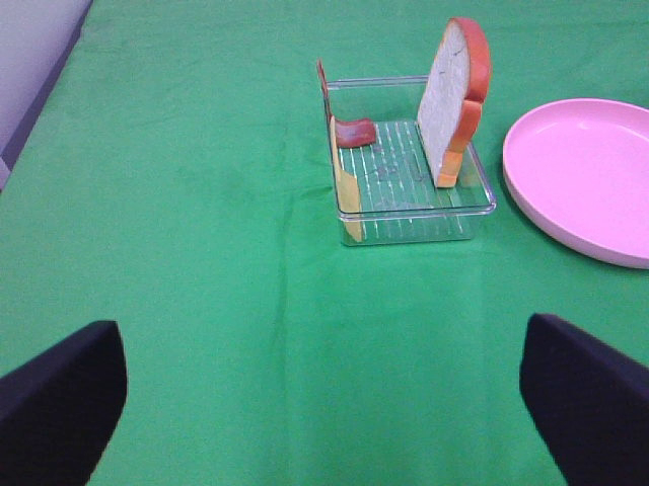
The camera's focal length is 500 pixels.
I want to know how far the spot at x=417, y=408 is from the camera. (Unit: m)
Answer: 0.35 m.
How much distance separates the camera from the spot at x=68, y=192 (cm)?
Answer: 49 cm.
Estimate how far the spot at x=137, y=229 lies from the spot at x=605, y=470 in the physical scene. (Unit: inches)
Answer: 17 in.
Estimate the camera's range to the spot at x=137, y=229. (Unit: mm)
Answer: 458 mm.
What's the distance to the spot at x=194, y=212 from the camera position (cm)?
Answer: 47 cm.
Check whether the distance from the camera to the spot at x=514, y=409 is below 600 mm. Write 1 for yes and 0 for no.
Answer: 1
